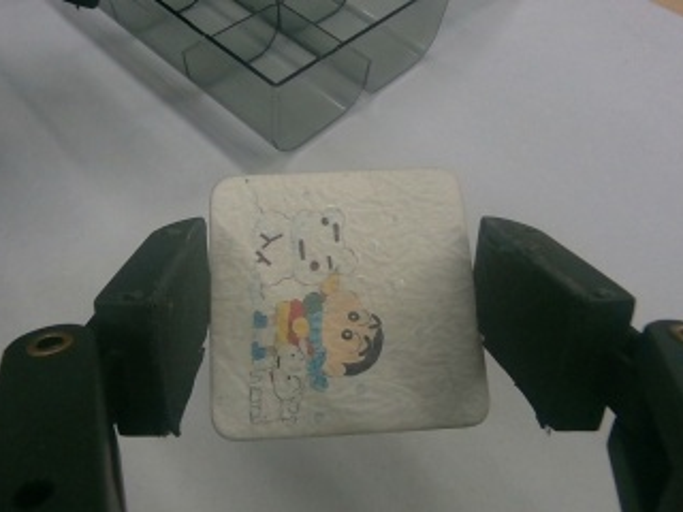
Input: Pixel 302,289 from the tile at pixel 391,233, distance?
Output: 2.1 cm
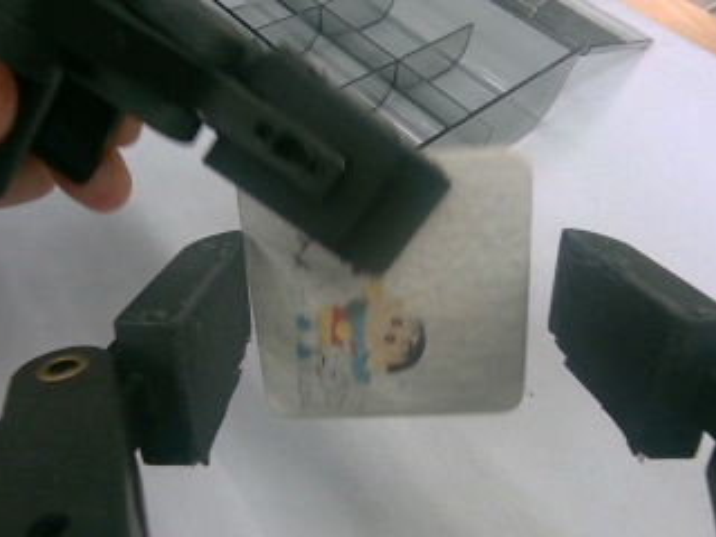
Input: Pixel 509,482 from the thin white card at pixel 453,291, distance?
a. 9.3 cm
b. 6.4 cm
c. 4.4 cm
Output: a.
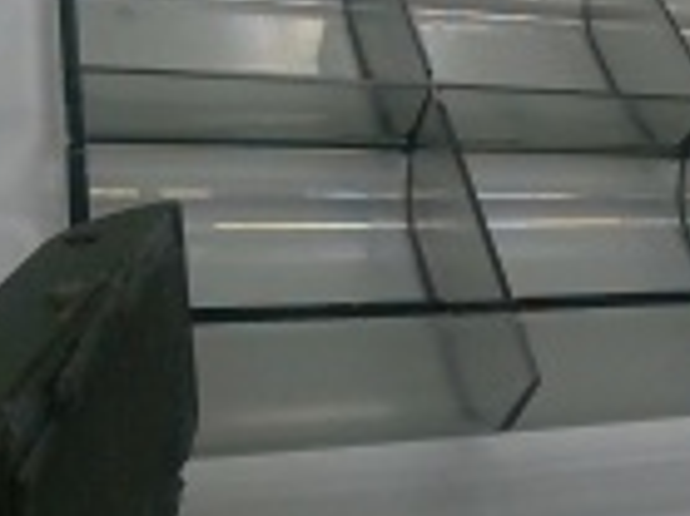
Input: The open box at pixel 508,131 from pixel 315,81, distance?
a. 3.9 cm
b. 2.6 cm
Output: a.
